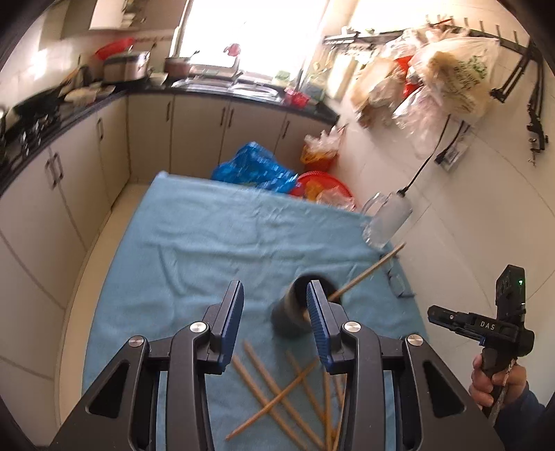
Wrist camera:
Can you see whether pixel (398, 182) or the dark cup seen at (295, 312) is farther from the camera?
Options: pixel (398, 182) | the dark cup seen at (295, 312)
pixel (398, 182)

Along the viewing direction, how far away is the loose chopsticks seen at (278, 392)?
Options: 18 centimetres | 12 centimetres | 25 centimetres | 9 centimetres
25 centimetres

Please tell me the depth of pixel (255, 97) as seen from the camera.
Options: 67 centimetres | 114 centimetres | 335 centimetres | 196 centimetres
114 centimetres

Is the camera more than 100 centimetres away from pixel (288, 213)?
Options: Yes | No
No

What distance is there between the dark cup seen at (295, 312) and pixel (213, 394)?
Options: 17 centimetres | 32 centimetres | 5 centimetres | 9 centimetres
17 centimetres

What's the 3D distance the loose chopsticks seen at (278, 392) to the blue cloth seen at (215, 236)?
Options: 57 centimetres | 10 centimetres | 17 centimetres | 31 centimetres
31 centimetres

